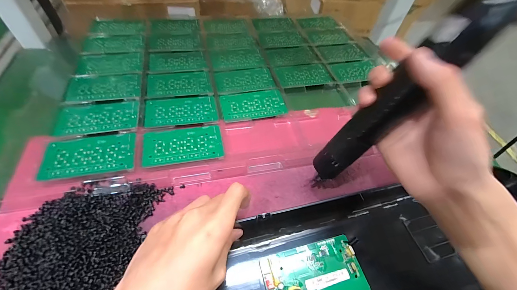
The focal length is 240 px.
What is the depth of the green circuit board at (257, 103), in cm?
40.8
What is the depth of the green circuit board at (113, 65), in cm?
43.1
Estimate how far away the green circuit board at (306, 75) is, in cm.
47.4
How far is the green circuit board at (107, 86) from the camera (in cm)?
39.3
